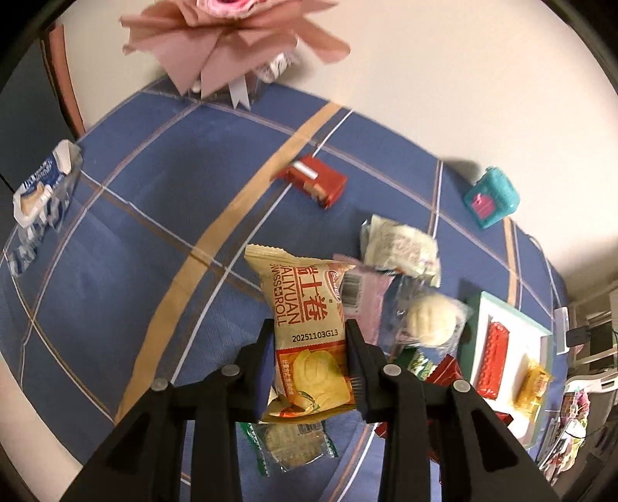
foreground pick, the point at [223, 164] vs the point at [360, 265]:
The point at [360, 265].
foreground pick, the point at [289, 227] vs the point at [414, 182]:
The point at [289, 227].
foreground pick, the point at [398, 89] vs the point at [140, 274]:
The point at [140, 274].
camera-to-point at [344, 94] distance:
362 mm.
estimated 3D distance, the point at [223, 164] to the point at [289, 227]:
125 mm.
